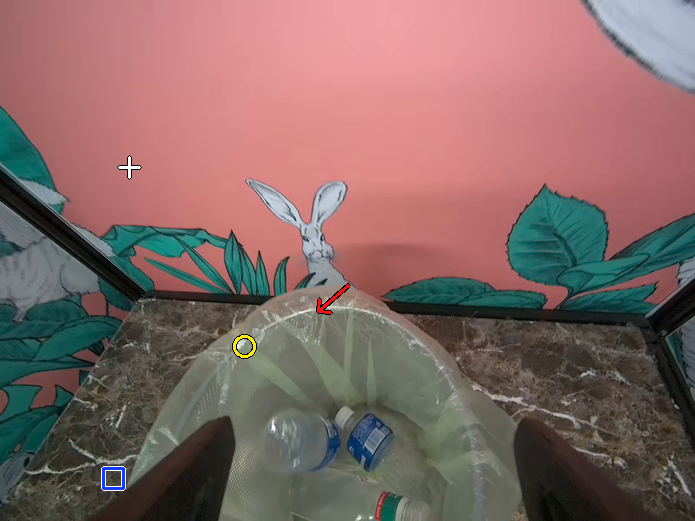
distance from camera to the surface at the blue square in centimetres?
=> 53.1 centimetres
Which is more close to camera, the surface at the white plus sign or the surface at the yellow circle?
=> The surface at the yellow circle
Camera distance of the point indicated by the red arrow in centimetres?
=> 32.6 centimetres
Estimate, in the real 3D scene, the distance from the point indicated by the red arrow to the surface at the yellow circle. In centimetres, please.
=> 8.0 centimetres
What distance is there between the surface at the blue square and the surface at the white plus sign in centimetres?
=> 49.9 centimetres
